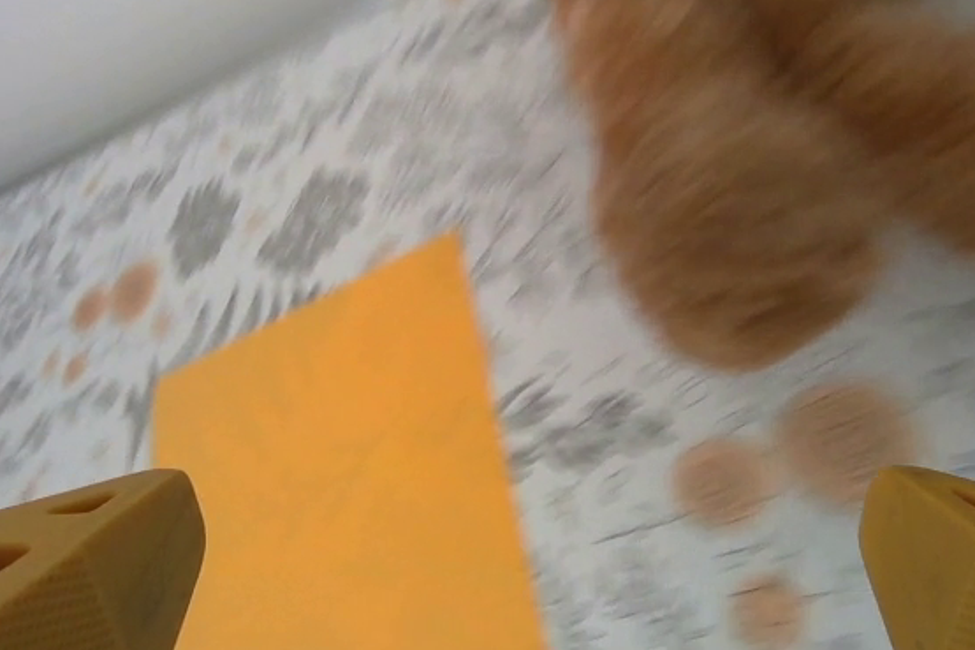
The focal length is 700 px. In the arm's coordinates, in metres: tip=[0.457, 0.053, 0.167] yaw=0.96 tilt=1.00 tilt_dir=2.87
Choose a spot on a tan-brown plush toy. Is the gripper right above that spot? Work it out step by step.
Tan-brown plush toy: at (782, 106)
Spot straight below the gripper: (758, 550)
Gap right in the image ≈ 0.038 m
Gap up in the image ≈ 0.089 m
Image right, in the arm's axes = (cos(yaw), sin(yaw)) = (cos(0.96), sin(0.96)) = (0.574, 0.819)
Image up, in the arm's axes = (-sin(yaw), cos(yaw)) = (-0.819, 0.574)
Move = gap right × image right + gap up × image up = 0.038 × (0.574, 0.819) + 0.089 × (-0.819, 0.574) = (-0.051, 0.082) m
Target = tip + move = (0.457, 0.053) + (-0.051, 0.082) = (0.406, 0.135) m
Distance to move = √((-0.051)² + 0.082²) = 0.097 m
Lined up (within 0.02 m)? 0.097 ≥ 0.02, so no
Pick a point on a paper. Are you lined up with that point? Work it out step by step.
Paper: at (337, 435)
Spot straight below the gripper: (758, 550)
Gap right in the image ≈ -0.171 m
Gap up in the image ≈ 0.050 m
Image right, in the arm's axes = (cos(yaw), sin(yaw)) = (cos(0.96), sin(0.96)) = (0.574, 0.819)
Image up, in the arm's axes = (-sin(yaw), cos(yaw)) = (-0.819, 0.574)
Move = gap right × image right + gap up × image up = -0.171 × (0.574, 0.819) + 0.050 × (-0.819, 0.574) = (-0.139, -0.111) m
Target = tip + move = (0.457, 0.053) + (-0.139, -0.111) = (0.318, -0.058) m
Distance to move = √((-0.139)² + (-0.111)²) = 0.178 m
Lined up (within 0.02 m)? 0.178 ≥ 0.02, so no
